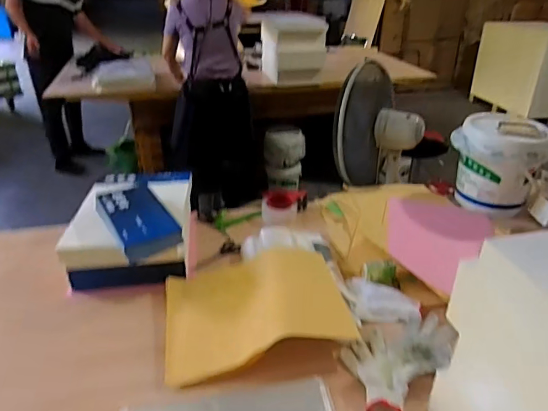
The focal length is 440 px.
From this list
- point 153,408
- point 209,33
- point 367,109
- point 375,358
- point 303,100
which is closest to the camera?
point 153,408

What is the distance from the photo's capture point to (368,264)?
1024 millimetres

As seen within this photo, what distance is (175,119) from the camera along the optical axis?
239.3 cm

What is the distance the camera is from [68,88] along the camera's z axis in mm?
2332

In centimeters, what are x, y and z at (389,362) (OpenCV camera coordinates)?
(21.5, 29.2, 80.7)

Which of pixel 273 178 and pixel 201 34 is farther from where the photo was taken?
pixel 273 178

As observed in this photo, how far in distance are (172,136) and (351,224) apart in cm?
146.9

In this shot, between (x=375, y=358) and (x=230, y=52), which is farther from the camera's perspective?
(x=230, y=52)

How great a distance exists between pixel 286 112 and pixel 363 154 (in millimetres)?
1265

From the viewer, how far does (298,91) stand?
8.541ft

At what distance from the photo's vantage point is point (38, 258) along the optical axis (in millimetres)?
1113

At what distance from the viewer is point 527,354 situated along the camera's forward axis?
20.31 inches

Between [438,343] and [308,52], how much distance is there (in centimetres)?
206.0

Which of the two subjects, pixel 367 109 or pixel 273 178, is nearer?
pixel 367 109

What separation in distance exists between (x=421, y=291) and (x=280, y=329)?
35.7 centimetres

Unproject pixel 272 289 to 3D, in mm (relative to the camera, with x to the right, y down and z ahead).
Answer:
(-3, 177, 923)

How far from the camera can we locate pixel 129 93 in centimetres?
240.3

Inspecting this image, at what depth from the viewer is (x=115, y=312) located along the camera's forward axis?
3.278ft

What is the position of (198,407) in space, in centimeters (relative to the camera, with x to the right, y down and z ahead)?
(-12.8, 34.2, 75.1)

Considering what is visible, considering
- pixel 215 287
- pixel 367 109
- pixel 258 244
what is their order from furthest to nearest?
1. pixel 367 109
2. pixel 258 244
3. pixel 215 287

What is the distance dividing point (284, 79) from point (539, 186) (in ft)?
5.417

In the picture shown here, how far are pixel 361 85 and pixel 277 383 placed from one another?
961 millimetres

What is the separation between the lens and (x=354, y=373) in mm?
818
